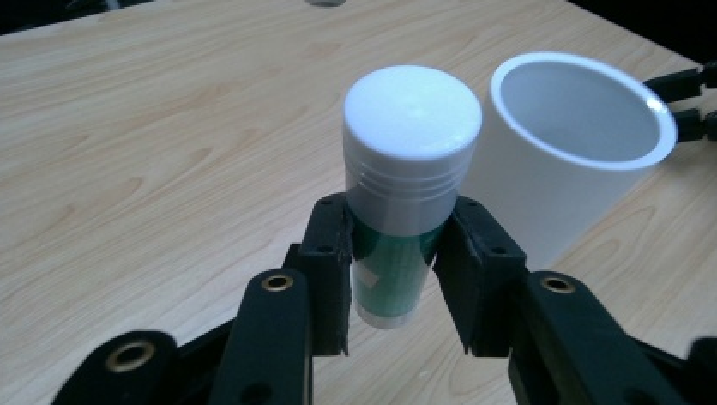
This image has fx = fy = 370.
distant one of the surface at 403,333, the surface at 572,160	surface at 403,333
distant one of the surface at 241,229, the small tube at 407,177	surface at 241,229
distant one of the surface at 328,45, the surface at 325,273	surface at 328,45
